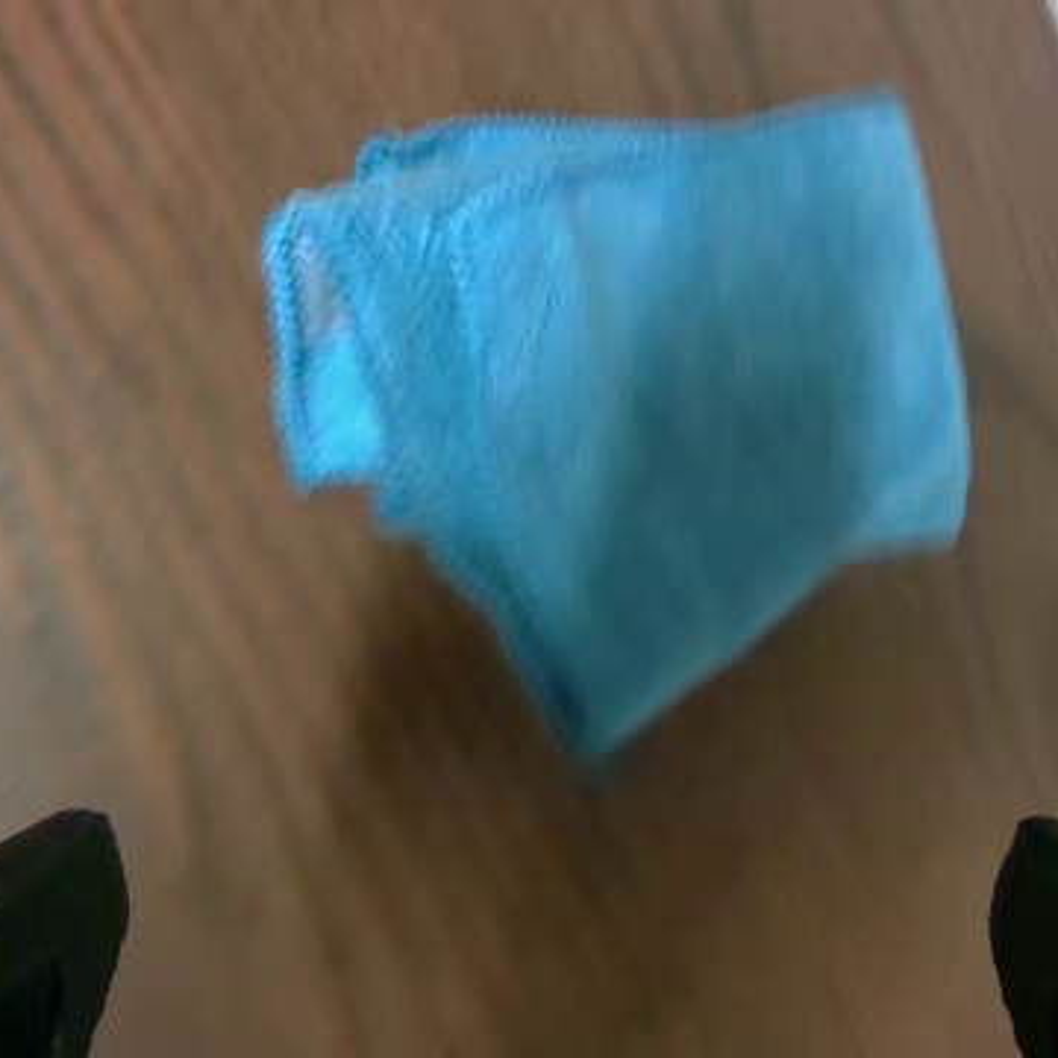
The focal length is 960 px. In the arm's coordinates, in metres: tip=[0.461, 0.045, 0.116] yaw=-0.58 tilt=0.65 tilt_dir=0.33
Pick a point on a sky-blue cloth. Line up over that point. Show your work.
Sky-blue cloth: at (636, 398)
Where the gripper would land: (300, 703)
Offset right in the image ≈ 0.055 m
Offset up in the image ≈ 0.064 m
Image right, in the arm's axes = (cos(yaw), sin(yaw)) = (cos(-0.58), sin(-0.58)) = (0.836, -0.548)
Image up, in the arm's axes = (-sin(yaw), cos(yaw)) = (0.548, 0.836)
Move = offset right × image right + offset up × image up = 0.055 × (0.836, -0.548) + 0.064 × (0.548, 0.836) = (0.081, 0.023) m
Target = tip + move = (0.461, 0.045) + (0.081, 0.023) = (0.542, 0.068) m
Length of the move = √(0.081² + 0.023²) = 0.084 m
Lined up before moving (within 0.02 m)? 0.084 ≥ 0.02, so no
